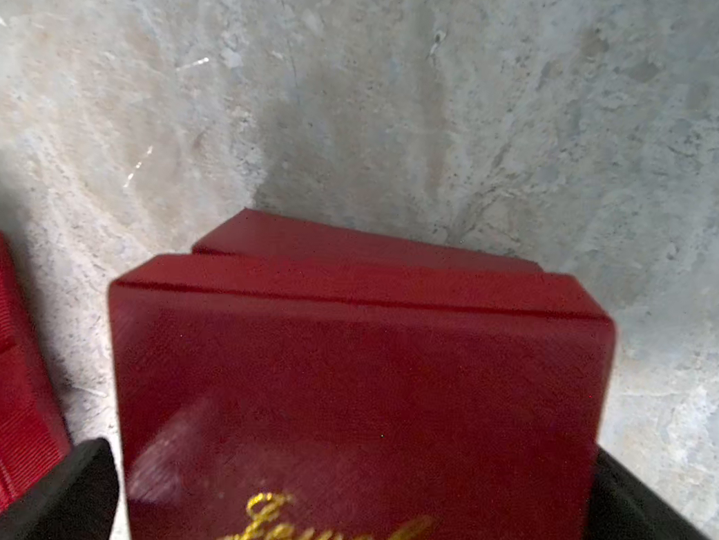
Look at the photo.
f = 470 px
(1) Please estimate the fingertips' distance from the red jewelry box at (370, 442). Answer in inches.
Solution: 1.1 in
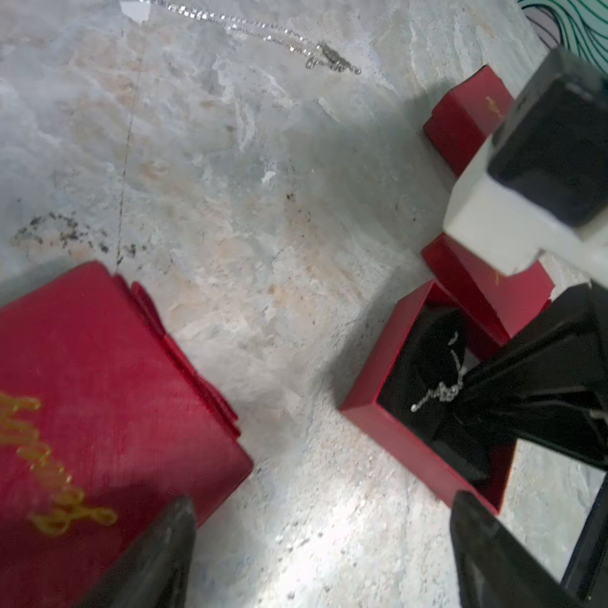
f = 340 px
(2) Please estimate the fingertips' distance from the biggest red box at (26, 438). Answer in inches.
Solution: 3.2 in
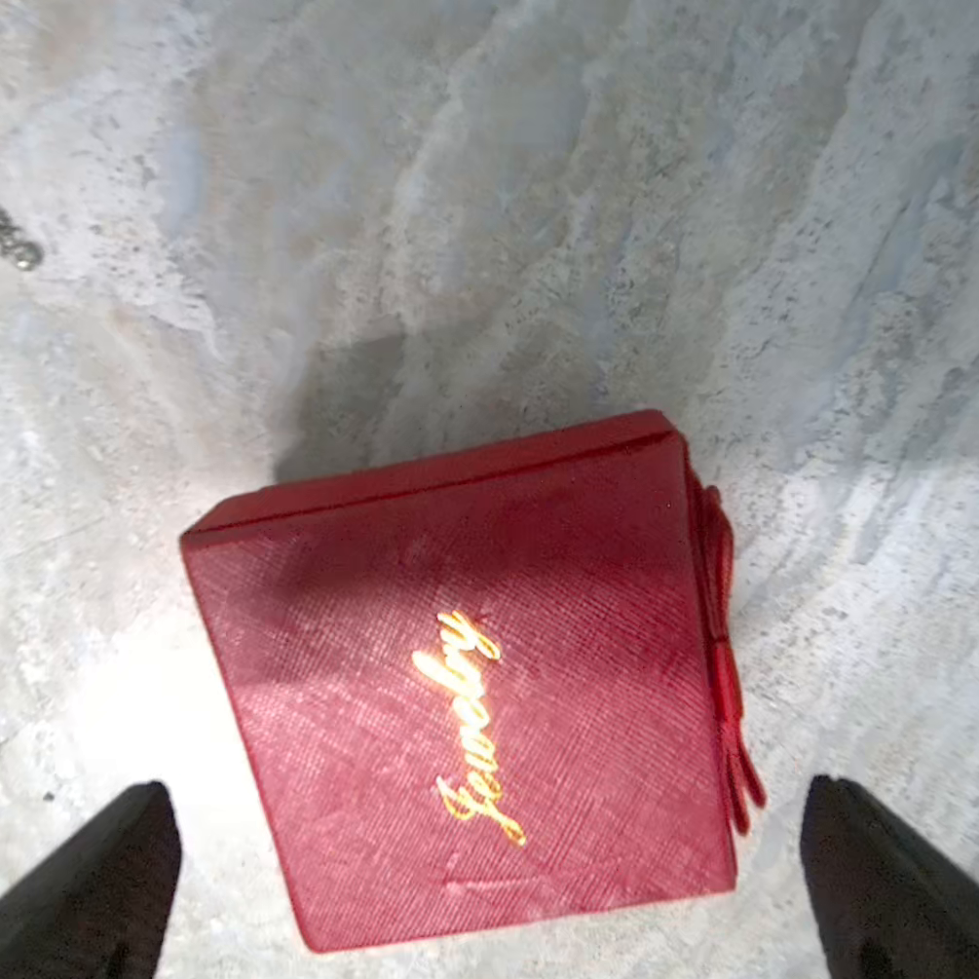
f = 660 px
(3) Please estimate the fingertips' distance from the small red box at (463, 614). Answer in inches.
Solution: 1.2 in
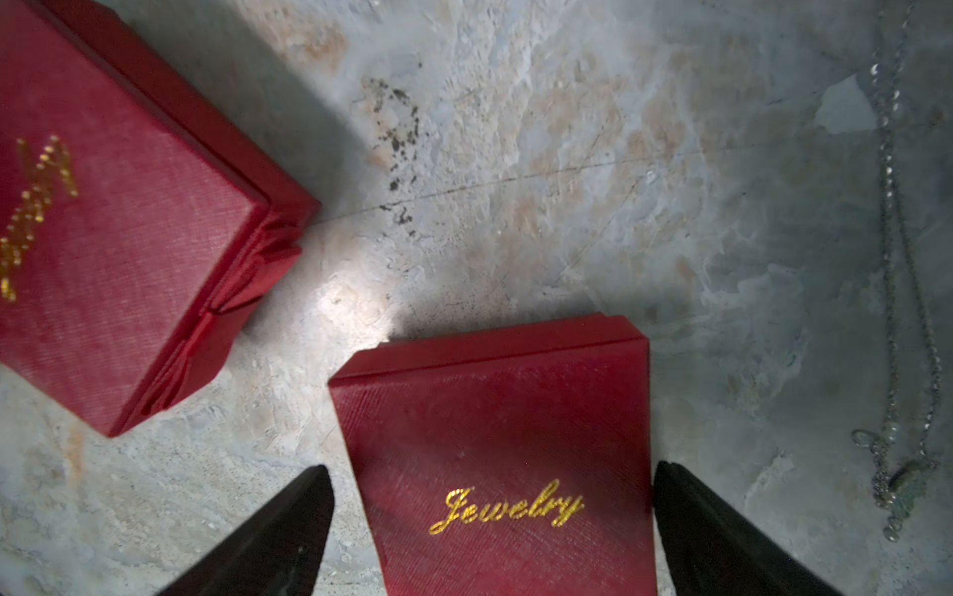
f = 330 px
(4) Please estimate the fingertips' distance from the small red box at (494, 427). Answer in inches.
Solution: 0.8 in
